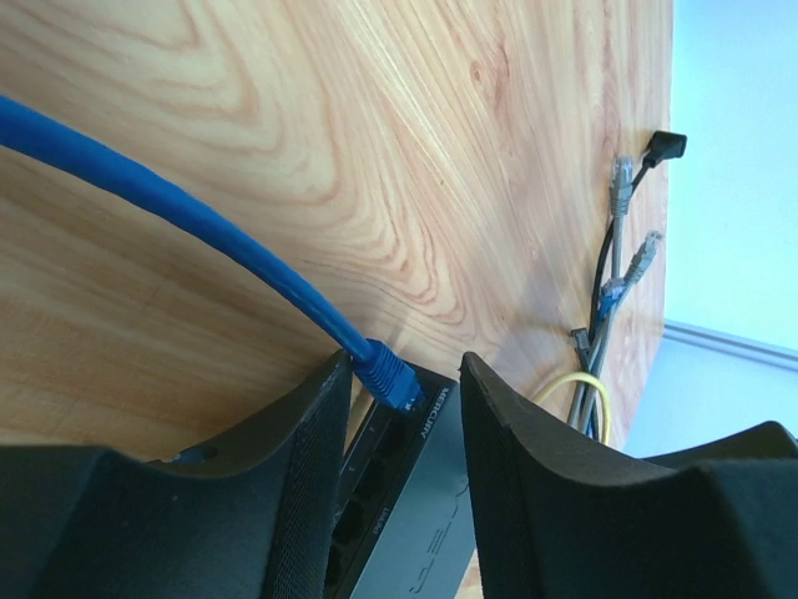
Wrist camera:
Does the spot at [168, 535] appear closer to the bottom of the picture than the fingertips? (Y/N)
Y
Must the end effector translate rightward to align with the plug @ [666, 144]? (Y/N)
Y
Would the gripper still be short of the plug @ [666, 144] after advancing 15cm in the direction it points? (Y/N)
Y
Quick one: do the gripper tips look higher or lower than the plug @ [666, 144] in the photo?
lower
